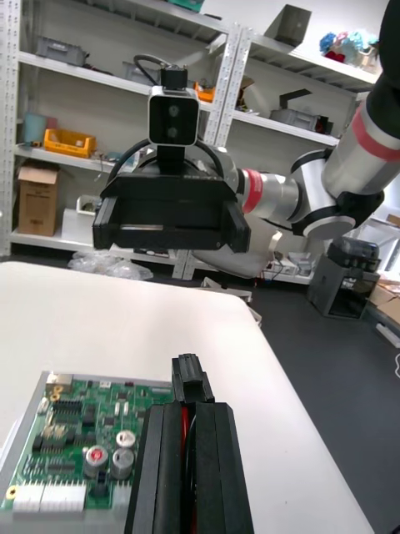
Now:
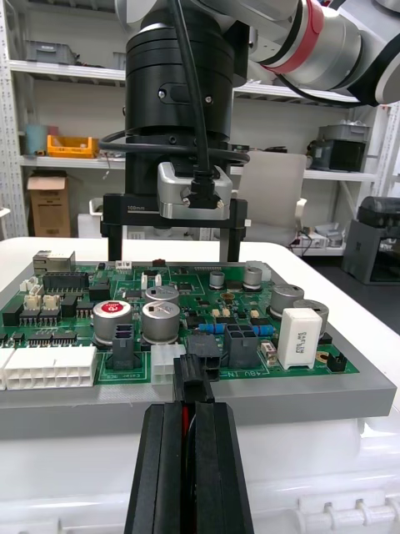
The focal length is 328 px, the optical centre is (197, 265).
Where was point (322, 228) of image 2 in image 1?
[295, 255]
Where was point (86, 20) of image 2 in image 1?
[101, 20]
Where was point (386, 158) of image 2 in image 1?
hidden
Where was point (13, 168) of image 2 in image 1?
[7, 156]
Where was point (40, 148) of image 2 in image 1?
[36, 138]
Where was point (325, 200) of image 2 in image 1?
hidden
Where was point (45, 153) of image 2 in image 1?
[40, 145]
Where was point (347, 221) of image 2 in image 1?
[318, 254]
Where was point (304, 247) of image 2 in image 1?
[275, 272]
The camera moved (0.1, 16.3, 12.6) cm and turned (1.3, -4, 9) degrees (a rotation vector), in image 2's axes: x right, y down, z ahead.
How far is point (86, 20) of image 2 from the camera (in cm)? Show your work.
In image 1: (101, 20)
Lens distortion: too large to triangulate
Estimated depth ≈ 243.6 cm
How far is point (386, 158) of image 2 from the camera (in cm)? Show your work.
In image 1: hidden, so can't triangulate
Estimated depth ≈ 261.3 cm
